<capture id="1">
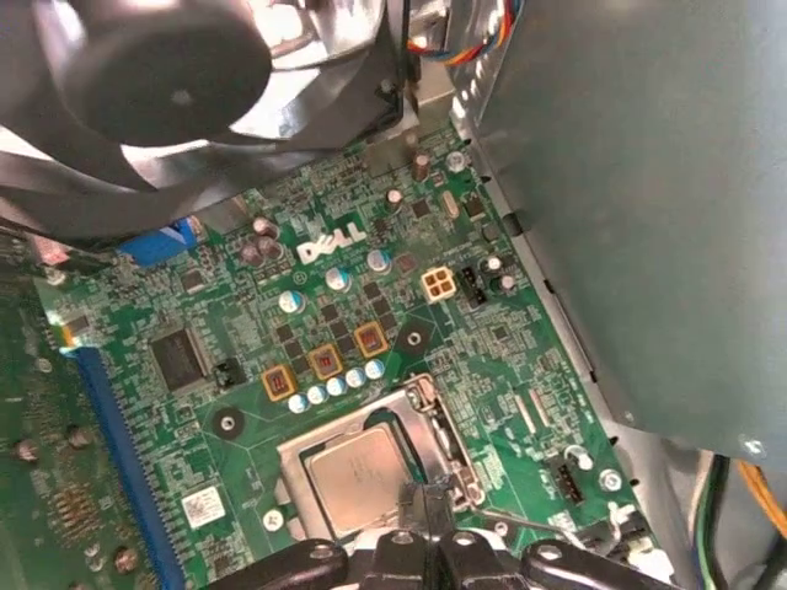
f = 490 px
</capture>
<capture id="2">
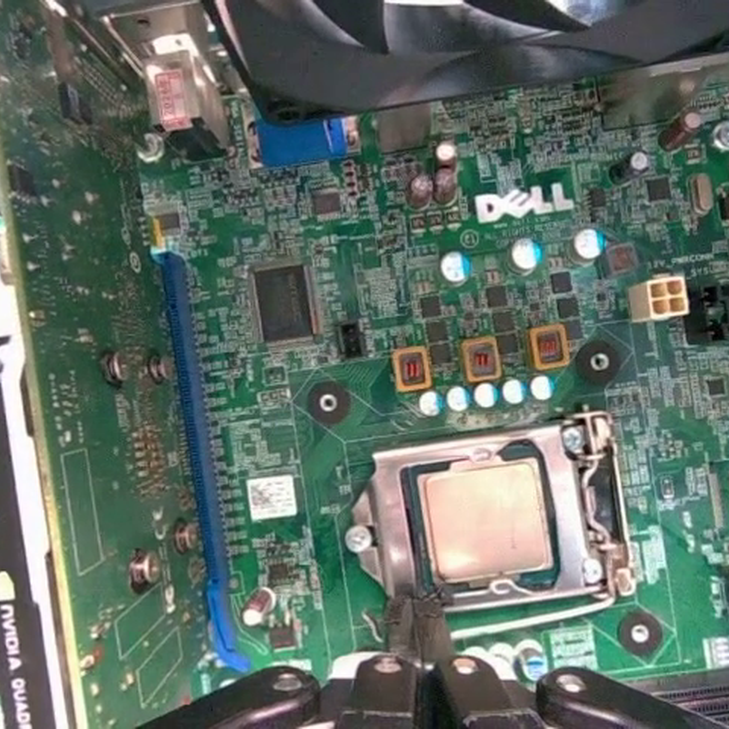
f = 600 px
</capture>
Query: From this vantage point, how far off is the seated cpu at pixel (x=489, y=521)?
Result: Close to 15.9 cm.
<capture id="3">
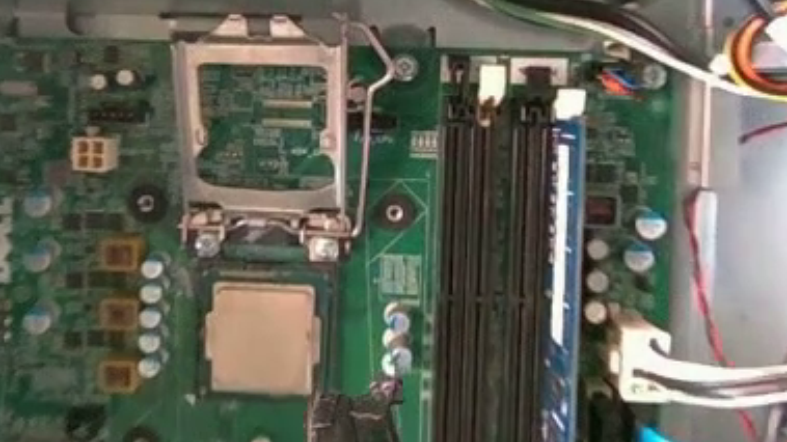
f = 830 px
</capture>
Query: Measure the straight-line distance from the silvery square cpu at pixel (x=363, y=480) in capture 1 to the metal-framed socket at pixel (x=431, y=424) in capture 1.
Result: Around 3.0 cm, point to point.
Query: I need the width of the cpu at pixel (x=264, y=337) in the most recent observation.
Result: My estimate is 3.4 cm.
